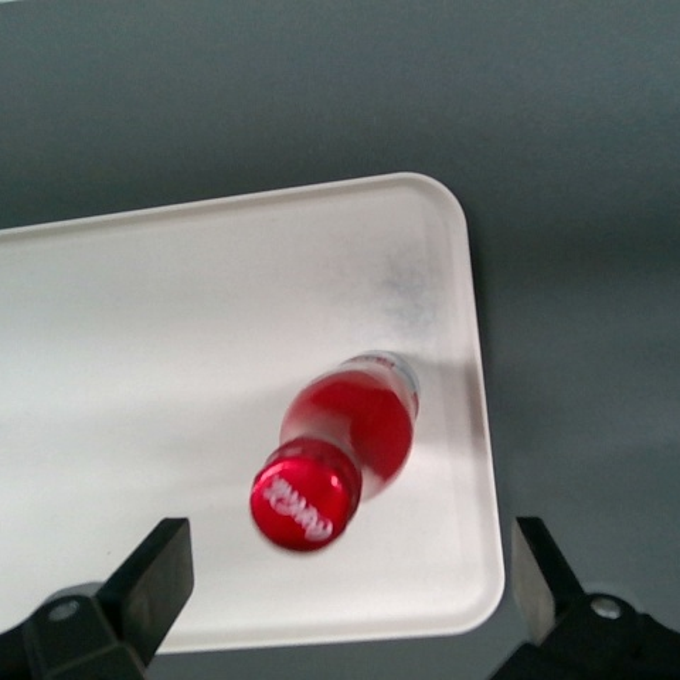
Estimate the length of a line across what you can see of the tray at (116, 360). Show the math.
True size ≈ 27.0 cm
Edges: (183, 206), (216, 648)
Size in the image = sqrt((216 - 183)^2 + (648 - 206)^2) = 443 px
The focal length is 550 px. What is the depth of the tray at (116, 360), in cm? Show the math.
Distance from the camera = focal length * true size / size in the image = 550 * 27.0 / 443 = 33.5 cm
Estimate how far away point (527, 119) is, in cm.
30.6
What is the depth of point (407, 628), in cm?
32.0
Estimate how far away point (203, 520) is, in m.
0.331
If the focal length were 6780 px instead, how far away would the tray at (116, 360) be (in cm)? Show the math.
Distance from the camera = focal length * true size / size in the image = 6780 * 27.0 / 443 = 413.2 cm
